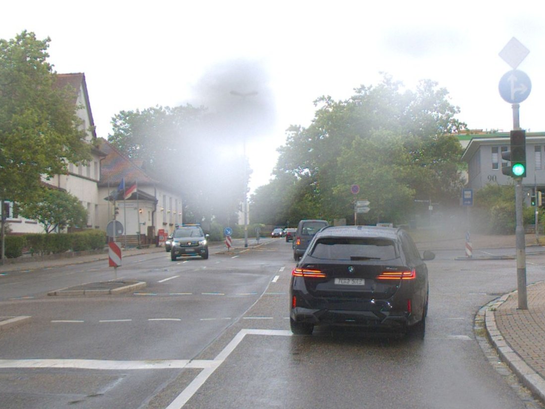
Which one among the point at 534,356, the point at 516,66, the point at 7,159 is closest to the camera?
the point at 534,356

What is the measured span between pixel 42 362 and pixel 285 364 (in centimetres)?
262

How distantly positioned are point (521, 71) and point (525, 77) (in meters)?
0.13

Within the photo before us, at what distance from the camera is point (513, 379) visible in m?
8.02

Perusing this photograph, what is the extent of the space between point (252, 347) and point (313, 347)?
2.46 ft

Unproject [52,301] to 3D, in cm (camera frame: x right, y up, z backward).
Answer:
(-427, -182, -1604)

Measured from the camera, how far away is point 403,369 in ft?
32.0

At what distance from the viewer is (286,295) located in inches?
399

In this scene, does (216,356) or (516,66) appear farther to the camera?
(516,66)

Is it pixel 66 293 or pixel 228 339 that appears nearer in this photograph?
pixel 228 339

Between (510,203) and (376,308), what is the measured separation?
54288 millimetres

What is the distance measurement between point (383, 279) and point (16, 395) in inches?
180

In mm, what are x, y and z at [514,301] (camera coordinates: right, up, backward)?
(4874, -1877, -15709)

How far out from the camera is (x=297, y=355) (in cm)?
1008

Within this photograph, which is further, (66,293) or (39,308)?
(66,293)

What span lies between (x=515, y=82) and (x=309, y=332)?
675 centimetres

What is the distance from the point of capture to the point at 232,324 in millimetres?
11969

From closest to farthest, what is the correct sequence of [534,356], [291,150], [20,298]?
[534,356], [20,298], [291,150]

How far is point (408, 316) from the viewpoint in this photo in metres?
9.85

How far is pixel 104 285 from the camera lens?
19.2m

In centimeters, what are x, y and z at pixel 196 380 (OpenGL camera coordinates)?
(-72, -161, -775)

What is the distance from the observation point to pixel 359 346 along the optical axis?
9.96 m

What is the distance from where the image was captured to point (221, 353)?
377 inches
